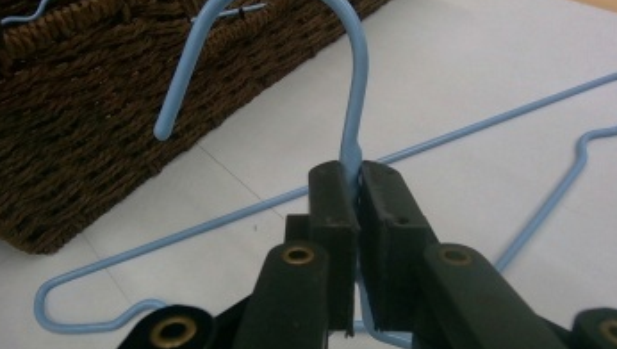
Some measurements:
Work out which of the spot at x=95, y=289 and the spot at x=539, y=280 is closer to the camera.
the spot at x=539, y=280
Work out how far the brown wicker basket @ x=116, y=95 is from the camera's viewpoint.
roughly 8.4 in
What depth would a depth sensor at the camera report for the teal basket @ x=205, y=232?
no teal basket in view
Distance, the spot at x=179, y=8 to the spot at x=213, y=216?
roughly 4.7 in
